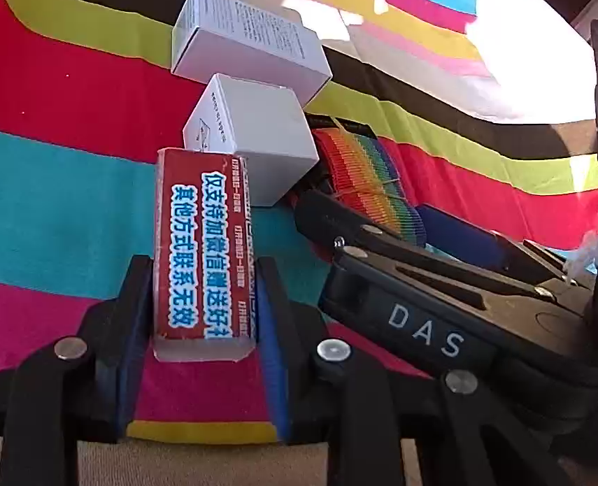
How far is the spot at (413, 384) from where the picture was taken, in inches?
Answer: 3.3 inches
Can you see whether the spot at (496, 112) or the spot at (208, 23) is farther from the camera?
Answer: the spot at (496, 112)
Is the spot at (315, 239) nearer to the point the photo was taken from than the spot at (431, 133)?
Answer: yes
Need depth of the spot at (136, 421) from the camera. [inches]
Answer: 5.0 inches
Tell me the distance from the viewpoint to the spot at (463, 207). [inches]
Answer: 12.2 inches
